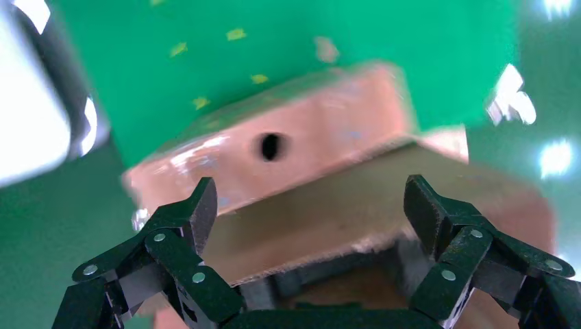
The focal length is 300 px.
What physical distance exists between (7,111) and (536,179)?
2.473 feet

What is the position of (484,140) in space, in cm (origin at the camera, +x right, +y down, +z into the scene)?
(28.6, -4.0, 44.2)

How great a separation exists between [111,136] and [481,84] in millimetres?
515

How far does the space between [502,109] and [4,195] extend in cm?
72.5

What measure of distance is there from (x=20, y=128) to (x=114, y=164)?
114 millimetres

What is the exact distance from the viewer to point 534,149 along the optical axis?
0.45m

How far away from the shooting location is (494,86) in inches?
16.41

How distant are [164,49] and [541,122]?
540 mm

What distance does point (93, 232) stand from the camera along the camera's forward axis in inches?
17.65

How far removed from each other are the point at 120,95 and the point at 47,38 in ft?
0.33

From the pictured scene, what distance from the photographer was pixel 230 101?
15.40 inches

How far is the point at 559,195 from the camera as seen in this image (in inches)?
18.99

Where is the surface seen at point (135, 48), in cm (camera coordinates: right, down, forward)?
(-19.2, -14.6, 36.3)

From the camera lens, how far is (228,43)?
37.0 centimetres

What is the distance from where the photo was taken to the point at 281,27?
369 mm

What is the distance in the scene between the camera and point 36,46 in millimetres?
357

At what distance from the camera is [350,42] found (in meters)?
0.38

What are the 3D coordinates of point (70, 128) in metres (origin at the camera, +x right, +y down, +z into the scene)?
(-0.291, -0.052, 0.389)
